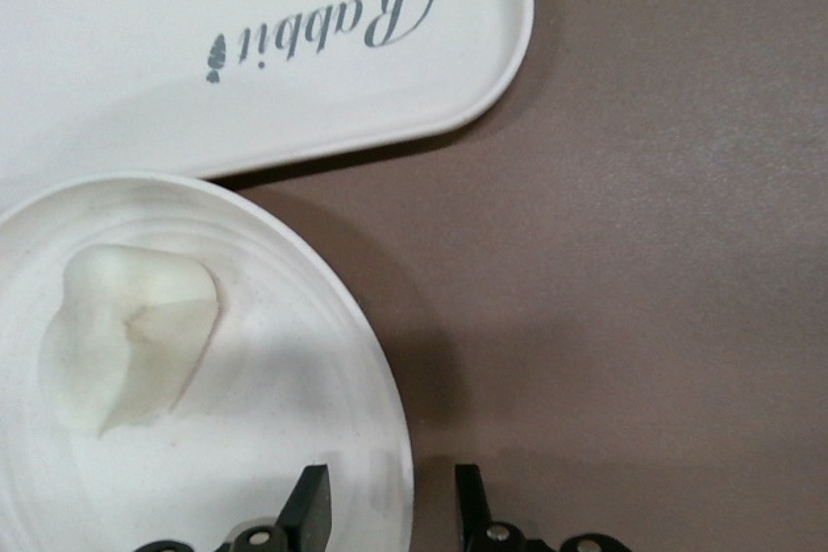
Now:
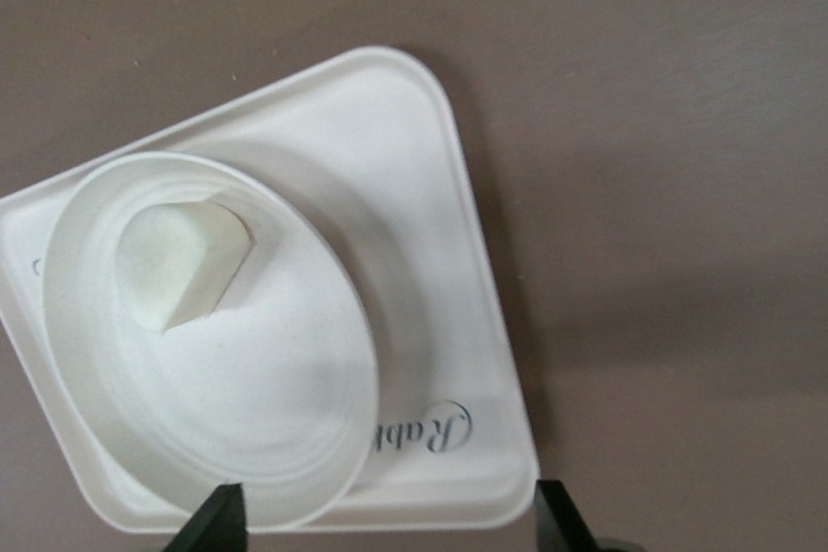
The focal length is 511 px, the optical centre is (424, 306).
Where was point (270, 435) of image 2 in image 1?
[130, 60]
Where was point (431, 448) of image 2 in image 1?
[369, 42]
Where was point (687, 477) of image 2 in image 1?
[752, 43]
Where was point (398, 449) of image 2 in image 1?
[319, 54]
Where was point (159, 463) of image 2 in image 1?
out of view
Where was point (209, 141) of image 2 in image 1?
out of view
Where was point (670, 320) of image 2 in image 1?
out of view
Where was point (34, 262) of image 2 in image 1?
out of view
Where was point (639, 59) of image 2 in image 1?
out of view
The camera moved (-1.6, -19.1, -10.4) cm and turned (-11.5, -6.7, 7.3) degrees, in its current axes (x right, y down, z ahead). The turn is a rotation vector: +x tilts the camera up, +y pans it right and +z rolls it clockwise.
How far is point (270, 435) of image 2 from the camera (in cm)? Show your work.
Match in image 1: (130, 60)
Lens distortion: small
Without the rotation = (130, 60) rotated by (11.5, 6.7, -7.3) degrees = (140, -19)
Parallax in y = -19 - 435 = -454 px
Pixels from centre = -19 - 306 = -325 px
Depth = (focal length * move down - pixels from centre * move ahead) / parallax = (511 * (-19.1) - (-325) * (-10.4)) / (-454) = (-9760.1 - 3380) / (-454) = -13140.1 / (-454) = 28.9 cm
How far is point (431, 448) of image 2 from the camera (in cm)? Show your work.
Match in image 1: (369, 42)
Lens distortion: small
Without the rotation = (369, 42) rotated by (11.5, 6.7, -7.3) degrees = (381, -94)
Parallax in y = -94 - 448 = -542 px
Pixels from centre = -94 - 306 = -400 px
Depth = (focal length * move down - pixels from centre * move ahead) / parallax = (511 * (-19.1) - (-400) * (-10.4)) / (-542) = (-9760.1 - 4160) / (-542) = -13920.1 / (-542) = 25.7 cm
